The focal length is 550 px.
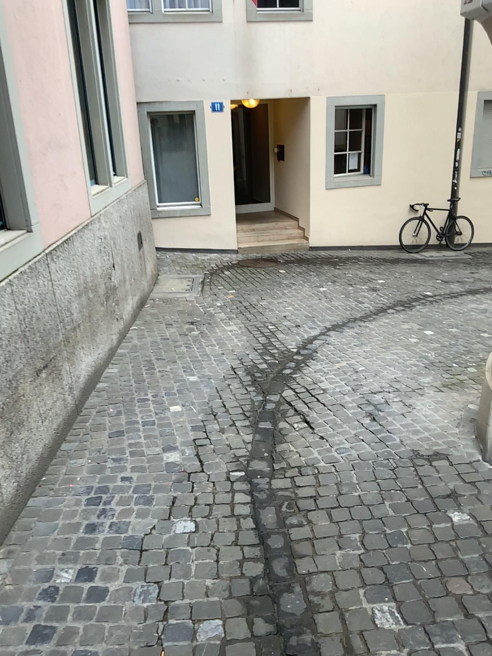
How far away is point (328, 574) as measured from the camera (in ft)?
7.30

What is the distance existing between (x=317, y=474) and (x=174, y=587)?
1.07m

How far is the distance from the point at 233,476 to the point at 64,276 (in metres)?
1.71

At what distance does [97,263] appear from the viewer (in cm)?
455

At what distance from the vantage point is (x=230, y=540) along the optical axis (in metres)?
2.47

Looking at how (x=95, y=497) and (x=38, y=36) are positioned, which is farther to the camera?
(x=38, y=36)

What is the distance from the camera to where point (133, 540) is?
2.47 m

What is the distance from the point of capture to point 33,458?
2.74 m

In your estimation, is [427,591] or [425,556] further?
[425,556]

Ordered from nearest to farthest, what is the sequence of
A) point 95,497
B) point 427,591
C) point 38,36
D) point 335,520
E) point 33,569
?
point 427,591 < point 33,569 < point 335,520 < point 95,497 < point 38,36

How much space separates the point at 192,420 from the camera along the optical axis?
3.70 meters

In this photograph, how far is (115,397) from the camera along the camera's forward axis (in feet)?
13.3

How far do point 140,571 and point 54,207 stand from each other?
7.82 ft

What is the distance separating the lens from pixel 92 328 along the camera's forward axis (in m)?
4.24

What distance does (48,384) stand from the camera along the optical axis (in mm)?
3123

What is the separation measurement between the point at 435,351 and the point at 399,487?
2357 millimetres

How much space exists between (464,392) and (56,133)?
3.43 meters

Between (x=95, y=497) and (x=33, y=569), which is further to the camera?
(x=95, y=497)

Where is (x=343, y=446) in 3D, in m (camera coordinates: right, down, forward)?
(0.59, 0.75, 3.26)

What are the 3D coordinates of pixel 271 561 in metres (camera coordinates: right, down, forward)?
(0.11, 1.03, 2.33)

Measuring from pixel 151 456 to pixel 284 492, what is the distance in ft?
2.82

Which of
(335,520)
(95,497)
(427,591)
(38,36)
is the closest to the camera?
(427,591)

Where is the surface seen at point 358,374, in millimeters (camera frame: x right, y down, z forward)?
(917, 430, 4391)
